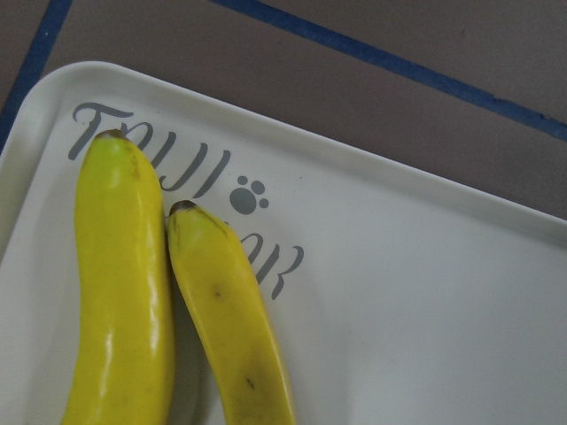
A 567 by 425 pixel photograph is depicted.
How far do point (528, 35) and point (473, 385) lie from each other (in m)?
0.21

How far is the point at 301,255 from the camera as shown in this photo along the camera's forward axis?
0.22 metres

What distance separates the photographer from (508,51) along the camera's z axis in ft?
0.82

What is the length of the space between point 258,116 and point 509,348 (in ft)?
0.64

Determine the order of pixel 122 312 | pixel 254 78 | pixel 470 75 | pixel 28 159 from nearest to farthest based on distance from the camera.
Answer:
1. pixel 122 312
2. pixel 28 159
3. pixel 254 78
4. pixel 470 75

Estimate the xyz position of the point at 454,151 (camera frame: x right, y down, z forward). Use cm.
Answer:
(9.9, -3.7, 24.0)

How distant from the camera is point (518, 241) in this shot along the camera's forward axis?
0.24m

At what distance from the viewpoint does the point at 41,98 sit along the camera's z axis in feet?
0.66

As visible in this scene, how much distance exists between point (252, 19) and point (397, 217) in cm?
13.5

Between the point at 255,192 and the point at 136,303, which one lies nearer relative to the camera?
the point at 136,303

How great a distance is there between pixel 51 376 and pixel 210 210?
4.18 inches

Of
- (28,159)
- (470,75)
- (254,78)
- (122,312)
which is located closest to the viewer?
(122,312)

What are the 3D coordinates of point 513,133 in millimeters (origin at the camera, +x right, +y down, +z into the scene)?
(138, -49, 247)

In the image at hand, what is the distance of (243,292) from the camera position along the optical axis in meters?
0.16

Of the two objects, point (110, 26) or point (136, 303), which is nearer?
point (136, 303)

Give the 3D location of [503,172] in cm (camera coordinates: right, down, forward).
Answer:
(13.1, -2.5, 24.5)

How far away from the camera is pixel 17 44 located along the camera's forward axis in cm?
20.3

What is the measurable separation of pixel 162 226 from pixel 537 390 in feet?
0.76

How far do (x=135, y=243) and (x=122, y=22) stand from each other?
0.12m

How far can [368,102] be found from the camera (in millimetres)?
233

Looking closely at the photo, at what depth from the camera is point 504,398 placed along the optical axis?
0.24 m

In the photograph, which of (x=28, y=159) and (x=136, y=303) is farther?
(x=28, y=159)

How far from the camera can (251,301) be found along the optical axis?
16.4cm
